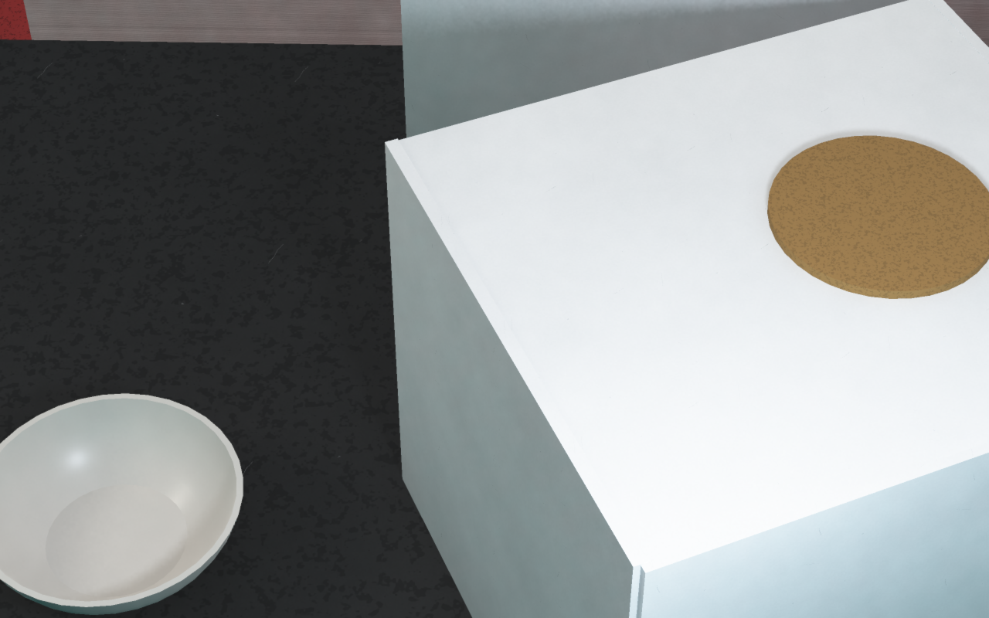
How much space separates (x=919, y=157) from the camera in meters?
0.79

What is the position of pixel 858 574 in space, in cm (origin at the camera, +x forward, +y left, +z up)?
(71.0, -13.1, -9.5)

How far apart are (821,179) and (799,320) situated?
0.248ft

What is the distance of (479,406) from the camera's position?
781mm

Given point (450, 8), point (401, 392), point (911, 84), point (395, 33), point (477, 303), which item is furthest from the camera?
point (395, 33)

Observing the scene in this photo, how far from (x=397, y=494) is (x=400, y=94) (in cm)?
29.9

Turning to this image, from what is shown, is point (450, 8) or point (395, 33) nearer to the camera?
point (450, 8)

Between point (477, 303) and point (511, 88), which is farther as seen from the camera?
point (511, 88)

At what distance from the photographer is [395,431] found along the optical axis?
3.208 ft

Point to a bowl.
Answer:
(114, 502)

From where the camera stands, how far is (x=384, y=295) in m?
1.04

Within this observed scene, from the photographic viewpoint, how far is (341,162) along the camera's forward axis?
3.665 feet

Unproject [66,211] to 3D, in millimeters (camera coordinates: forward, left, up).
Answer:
(1089, 236, 54)

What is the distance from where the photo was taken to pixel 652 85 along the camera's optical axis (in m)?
0.83

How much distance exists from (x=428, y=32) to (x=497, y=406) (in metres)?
0.29

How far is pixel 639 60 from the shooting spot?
955 mm

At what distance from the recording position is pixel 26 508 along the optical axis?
928 millimetres

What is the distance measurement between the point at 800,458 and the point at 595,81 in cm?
33.5
